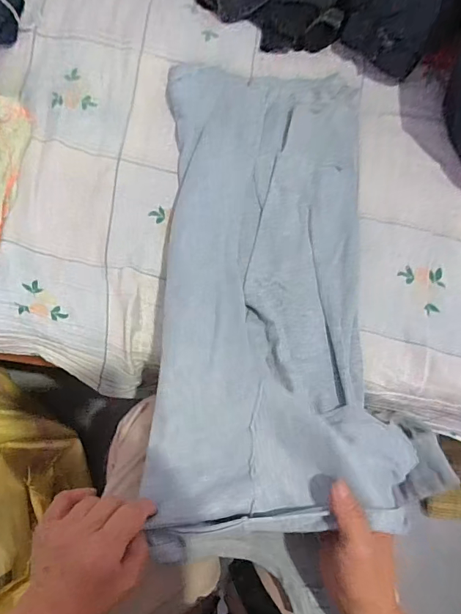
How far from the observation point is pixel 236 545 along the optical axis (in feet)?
1.218

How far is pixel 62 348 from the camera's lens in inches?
18.51

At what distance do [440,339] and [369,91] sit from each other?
0.314 metres

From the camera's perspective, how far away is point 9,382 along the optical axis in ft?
2.431

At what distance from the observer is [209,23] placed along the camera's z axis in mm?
636

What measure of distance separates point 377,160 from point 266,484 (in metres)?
0.422

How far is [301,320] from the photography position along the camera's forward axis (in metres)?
0.485

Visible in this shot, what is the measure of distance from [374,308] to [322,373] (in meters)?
0.103

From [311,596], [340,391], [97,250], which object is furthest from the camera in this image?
[97,250]

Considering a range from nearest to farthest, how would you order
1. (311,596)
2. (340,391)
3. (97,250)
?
(311,596), (340,391), (97,250)

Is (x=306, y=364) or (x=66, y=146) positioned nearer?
(x=306, y=364)

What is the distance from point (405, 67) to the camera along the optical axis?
608 mm

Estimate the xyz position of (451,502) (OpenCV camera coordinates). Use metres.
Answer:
(0.437, 0.400, 0.804)

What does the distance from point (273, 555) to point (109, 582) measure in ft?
0.601

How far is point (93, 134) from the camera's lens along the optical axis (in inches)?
22.03

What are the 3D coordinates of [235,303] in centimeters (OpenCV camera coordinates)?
(0.2, 0.6, 45.1)

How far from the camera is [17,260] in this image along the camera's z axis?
19.16 inches

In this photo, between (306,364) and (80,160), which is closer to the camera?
(306,364)

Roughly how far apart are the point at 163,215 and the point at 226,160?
0.093 meters

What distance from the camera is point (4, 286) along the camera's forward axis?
47.3 cm

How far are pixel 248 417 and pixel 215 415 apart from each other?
31 mm

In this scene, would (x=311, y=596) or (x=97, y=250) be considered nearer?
(x=311, y=596)

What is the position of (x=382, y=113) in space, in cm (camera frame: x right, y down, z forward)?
(17.2, -20.8, 60.5)
